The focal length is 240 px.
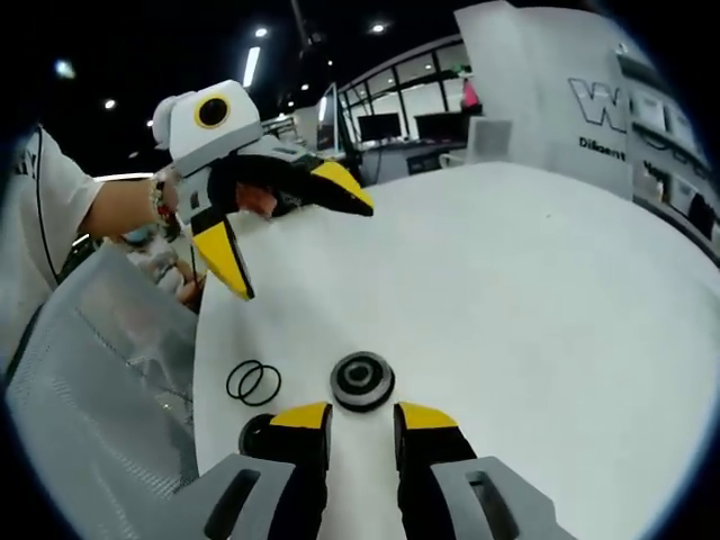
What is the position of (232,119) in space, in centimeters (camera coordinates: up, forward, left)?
(12.5, 12.6, 9.8)

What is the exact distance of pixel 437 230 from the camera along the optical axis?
0.347m

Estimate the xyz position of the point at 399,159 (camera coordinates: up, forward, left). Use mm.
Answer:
(1125, 1866, -325)

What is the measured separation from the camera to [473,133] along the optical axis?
3.871ft

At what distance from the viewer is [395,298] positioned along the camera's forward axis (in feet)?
0.777

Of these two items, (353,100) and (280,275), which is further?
(353,100)

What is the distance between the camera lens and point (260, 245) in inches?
17.73

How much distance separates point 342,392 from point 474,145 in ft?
5.504

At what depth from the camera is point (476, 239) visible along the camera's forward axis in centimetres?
30.2

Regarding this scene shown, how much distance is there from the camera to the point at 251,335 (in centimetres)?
23.2

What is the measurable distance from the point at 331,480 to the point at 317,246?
0.331 meters

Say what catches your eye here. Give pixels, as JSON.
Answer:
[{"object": "rings", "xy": [255, 383]}]

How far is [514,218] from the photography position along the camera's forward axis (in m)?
0.338

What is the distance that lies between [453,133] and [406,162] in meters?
1.242

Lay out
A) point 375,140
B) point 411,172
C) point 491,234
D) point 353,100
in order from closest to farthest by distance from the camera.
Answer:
point 491,234 < point 411,172 < point 375,140 < point 353,100

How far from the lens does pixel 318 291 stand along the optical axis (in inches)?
10.73

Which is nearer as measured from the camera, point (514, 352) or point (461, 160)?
point (514, 352)

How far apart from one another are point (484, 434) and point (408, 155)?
84.52 inches
